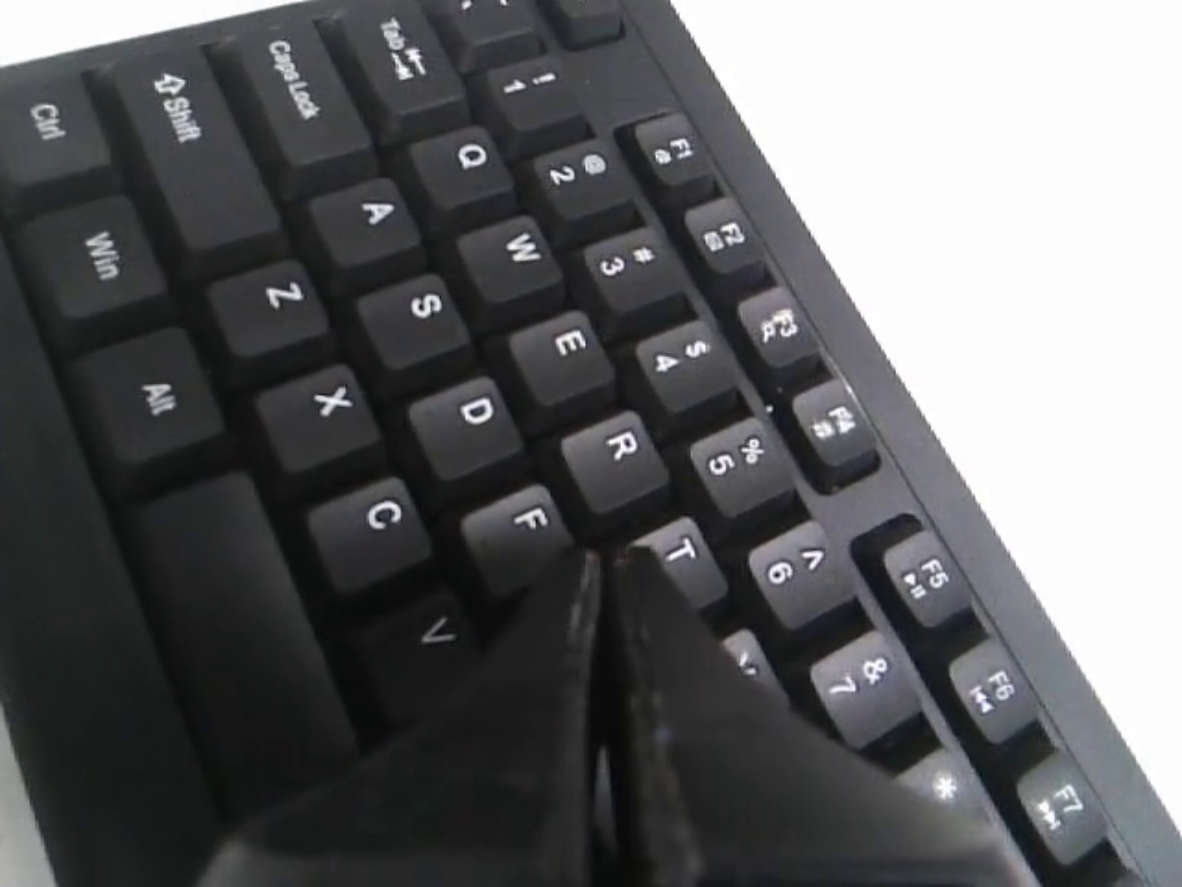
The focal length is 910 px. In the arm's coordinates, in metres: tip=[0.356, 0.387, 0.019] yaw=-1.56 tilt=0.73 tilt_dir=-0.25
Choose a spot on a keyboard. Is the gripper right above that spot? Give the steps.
Keyboard: pixel (399, 300)
Going straight down, the gripper lands at: (580, 666)
Error right in the picture ≈ -0.030 m
Error up in the picture ≈ 0.054 m
Picture right, in the arm's axes = (cos(yaw), sin(yaw)) = (cos(-1.56), sin(-1.56)) = (0.011, -1.000)
Picture up, in the arm's axes = (-sin(yaw), cos(yaw)) = (1.000, 0.011)
Move = error right × picture right + error up × picture up = -0.030 × (0.011, -1.000) + 0.054 × (1.000, 0.011) = (0.054, 0.031) m
New position = tip + move = (0.356, 0.387) + (0.054, 0.031) = (0.410, 0.418) m
Length of the move = √(0.054² + 0.031²) = 0.062 m
Lined up (within 0.02 m)? 0.062 ≥ 0.02, so no
